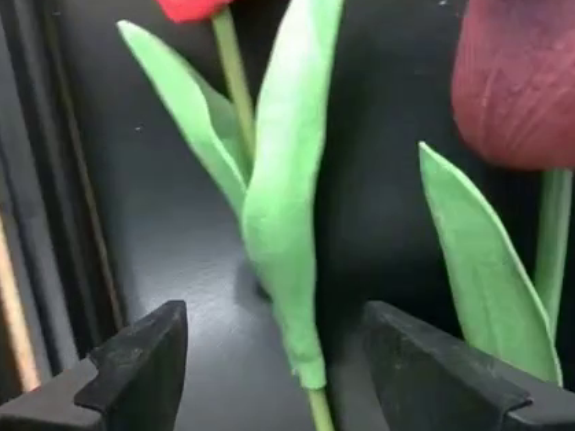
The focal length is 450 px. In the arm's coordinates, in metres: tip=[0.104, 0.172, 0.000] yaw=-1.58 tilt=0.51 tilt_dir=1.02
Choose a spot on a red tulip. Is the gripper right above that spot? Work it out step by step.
Red tulip: pixel (566, 72)
Going straight down, the gripper lands at: (282, 324)
Gap right in the image ≈ 0.053 m
Gap up in the image ≈ 0.049 m
Image right, in the arm's axes = (cos(yaw), sin(yaw)) = (cos(-1.58), sin(-1.58)) = (-0.009, -1.000)
Image up, in the arm's axes = (-sin(yaw), cos(yaw)) = (1.000, -0.009)
Move = gap right × image right + gap up × image up = 0.053 × (-0.009, -1.000) + 0.049 × (1.000, -0.009) = (0.049, -0.053) m
Goal = tip + move = (0.104, 0.172) + (0.049, -0.053) = (0.153, 0.119) m
Distance to move = √(0.049² + (-0.053)²) = 0.072 m
Lined up (within 0.02 m)? 0.072 ≥ 0.02, so no
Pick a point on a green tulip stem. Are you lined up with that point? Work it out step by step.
Green tulip stem: pixel (555, 221)
Going straight down, the gripper lands at: (282, 324)
Gap right in the image ≈ 0.056 m
Gap up in the image ≈ 0.026 m
Image right, in the arm's axes = (cos(yaw), sin(yaw)) = (cos(-1.58), sin(-1.58)) = (-0.009, -1.000)
Image up, in the arm's axes = (-sin(yaw), cos(yaw)) = (1.000, -0.009)
Move = gap right × image right + gap up × image up = 0.056 × (-0.009, -1.000) + 0.026 × (1.000, -0.009) = (0.025, -0.056) m
Goal = tip + move = (0.104, 0.172) + (0.025, -0.056) = (0.129, 0.116) m
Distance to move = √(0.025² + (-0.056)²) = 0.061 m
Lined up (within 0.02 m)? 0.061 ≥ 0.02, so no
